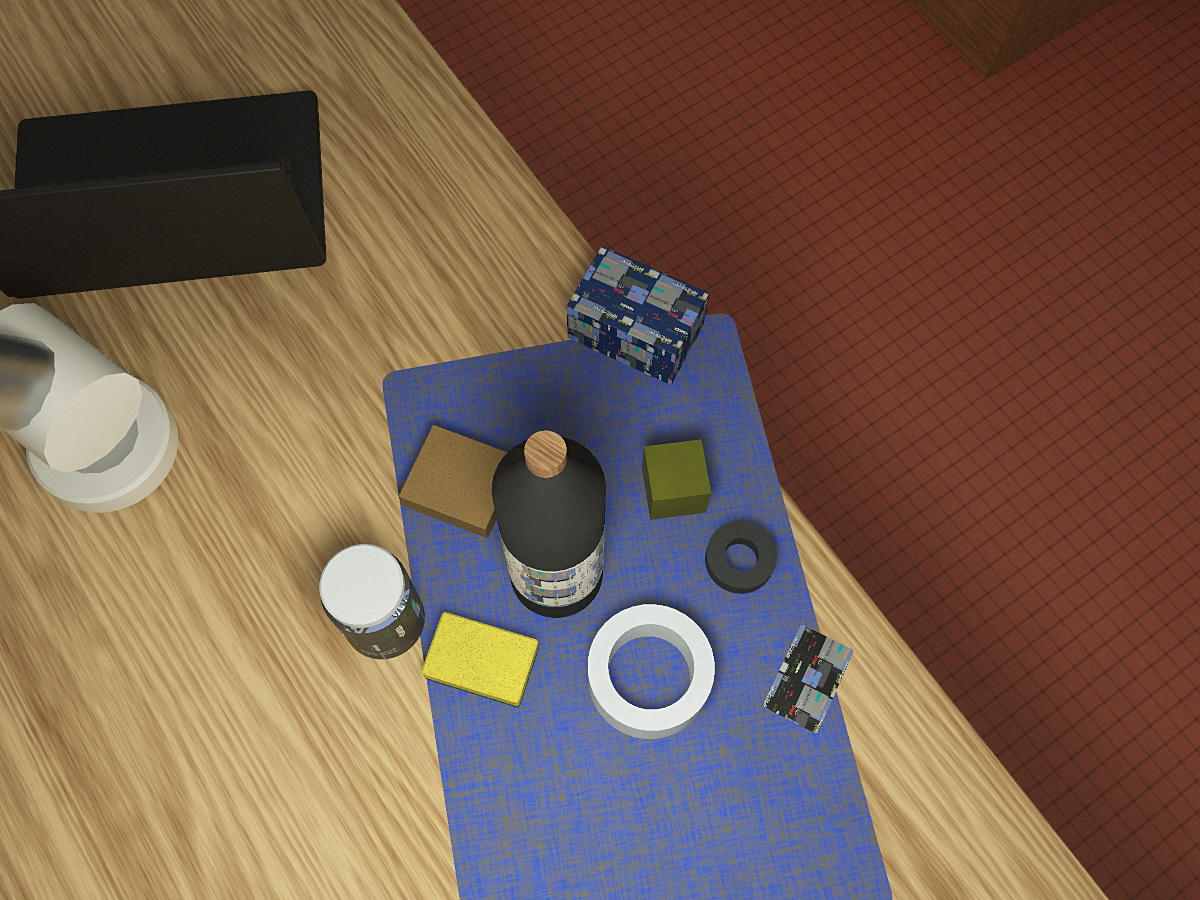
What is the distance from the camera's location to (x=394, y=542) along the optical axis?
1.156 meters

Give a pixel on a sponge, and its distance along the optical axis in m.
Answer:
(480, 659), 1.088 m

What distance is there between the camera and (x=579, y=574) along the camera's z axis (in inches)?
40.03

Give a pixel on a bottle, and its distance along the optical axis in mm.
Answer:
(551,523), 901 mm

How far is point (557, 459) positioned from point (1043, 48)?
5.582 feet

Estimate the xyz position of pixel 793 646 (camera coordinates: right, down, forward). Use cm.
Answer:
(17.9, 18.2, 112.0)

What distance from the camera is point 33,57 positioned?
4.480 feet

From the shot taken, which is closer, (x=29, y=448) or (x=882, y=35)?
(x=29, y=448)

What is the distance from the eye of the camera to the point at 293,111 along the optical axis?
4.351 ft

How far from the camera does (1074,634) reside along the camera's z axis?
176.2 cm

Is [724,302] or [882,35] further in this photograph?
[882,35]

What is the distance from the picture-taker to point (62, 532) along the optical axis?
115.7 cm

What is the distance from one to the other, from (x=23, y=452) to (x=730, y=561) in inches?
27.49

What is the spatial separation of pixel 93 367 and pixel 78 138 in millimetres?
419

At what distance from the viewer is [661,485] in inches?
44.14

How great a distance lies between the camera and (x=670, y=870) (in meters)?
1.047

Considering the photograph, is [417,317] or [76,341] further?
[417,317]

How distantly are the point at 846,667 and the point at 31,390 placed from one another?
29.23 inches

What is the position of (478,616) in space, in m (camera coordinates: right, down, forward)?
(-0.113, 0.155, 1.129)
